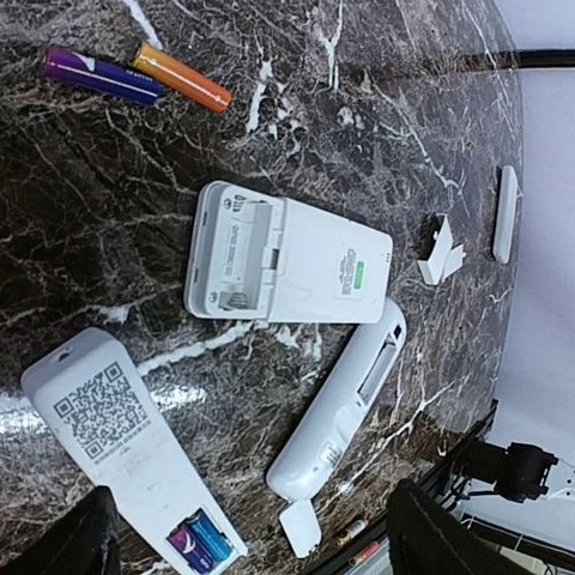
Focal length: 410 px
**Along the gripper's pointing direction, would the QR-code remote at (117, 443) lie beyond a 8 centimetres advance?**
no

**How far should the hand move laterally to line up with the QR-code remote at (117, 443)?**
left by 45 millimetres

